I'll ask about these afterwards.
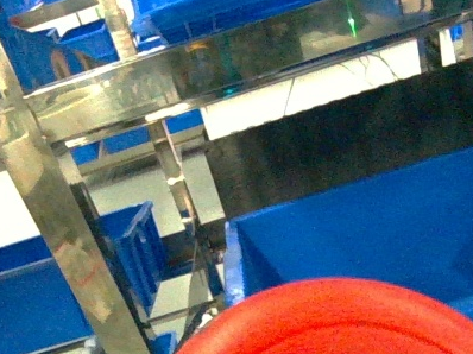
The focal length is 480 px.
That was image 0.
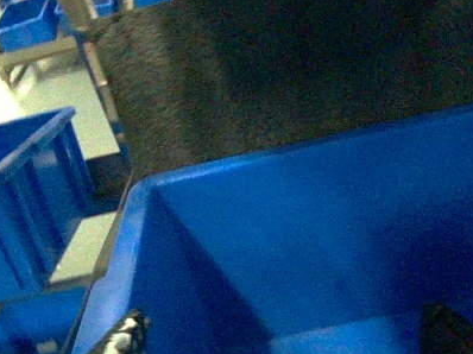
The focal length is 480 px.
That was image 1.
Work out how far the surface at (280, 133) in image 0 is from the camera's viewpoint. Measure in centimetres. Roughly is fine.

65

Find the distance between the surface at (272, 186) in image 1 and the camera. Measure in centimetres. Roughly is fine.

34

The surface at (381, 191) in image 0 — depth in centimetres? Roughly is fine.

64

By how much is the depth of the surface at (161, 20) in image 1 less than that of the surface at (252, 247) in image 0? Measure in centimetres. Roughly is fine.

33

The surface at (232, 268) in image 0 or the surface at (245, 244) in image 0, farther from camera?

surface at (245, 244) in image 0

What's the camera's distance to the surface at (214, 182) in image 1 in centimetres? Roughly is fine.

34

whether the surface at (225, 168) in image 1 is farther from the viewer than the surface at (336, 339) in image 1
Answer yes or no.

no

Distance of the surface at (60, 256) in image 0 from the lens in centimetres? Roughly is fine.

37

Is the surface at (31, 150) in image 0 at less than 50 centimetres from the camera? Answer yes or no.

yes

